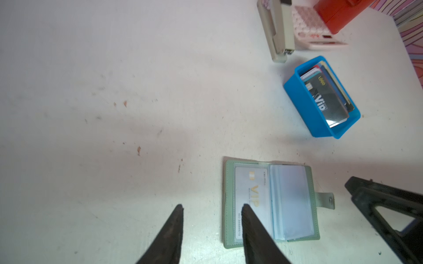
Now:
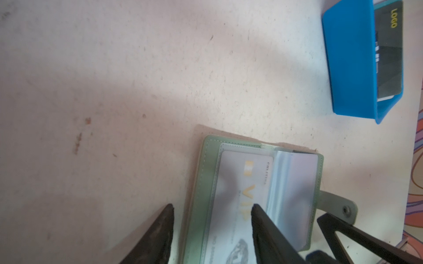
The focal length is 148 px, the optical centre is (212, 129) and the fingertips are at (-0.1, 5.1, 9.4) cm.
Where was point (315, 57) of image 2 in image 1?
[285, 108]
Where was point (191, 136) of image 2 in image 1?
[220, 162]
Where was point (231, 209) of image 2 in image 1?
[246, 199]
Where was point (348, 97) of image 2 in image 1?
[313, 126]
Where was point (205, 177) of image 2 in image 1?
[229, 182]
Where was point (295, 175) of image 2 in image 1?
[287, 179]
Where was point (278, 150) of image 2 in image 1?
[270, 165]
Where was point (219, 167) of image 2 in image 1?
[235, 176]
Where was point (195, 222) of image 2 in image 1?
[227, 211]
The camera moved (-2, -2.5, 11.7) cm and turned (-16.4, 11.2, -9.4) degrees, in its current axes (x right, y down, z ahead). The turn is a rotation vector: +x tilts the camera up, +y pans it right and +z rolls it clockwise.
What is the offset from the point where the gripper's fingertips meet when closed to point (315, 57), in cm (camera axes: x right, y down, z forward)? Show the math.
Match in image 1: (285, 108)
Lens distortion: small
Corrected for the turn = (285, 108) rotated by (16.4, -11.2, 9.4) degrees = (261, 76)
Disparity in x = 261 - 315 = -54 px
Pixels from centre = 261 - 212 = 49 px
Depth = (focal length * move right - pixels from centre * move ahead) / disparity = (148 * (-2) - 49 * 11.7) / (-54) = (-296 - 573.3) / (-54) = -869.3 / (-54) = 16.1 cm
Right of the camera: about 11.2 cm
Down from the camera: about -7.4 cm
From the fingertips = (right, down, depth) - fingertips = (11.2, -7.4, 16.1) - (-0.1, 5.1, 9.4) = (11.3, -12.5, 6.7) cm
Is that point where the fingertips would close? no
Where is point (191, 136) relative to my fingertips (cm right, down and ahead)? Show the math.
Match in image 1: (220, 162)
Lens distortion: small, but non-square pixels can throw off triangulation
Depth: about 10.0 cm
Right of the camera = (x - centre x) * depth / focal length = (191 - 212) * 10.0 / 148 = -1.4 cm
Down from the camera = (y - centre y) * depth / focal length = (136 - 129) * 10.0 / 148 = 0.5 cm
From the fingertips = (right, down, depth) - fingertips = (-1.4, 0.5, 10.0) - (-0.1, 5.1, 9.4) = (-1.3, -4.6, 0.6) cm
Is that point where the fingertips would close? no
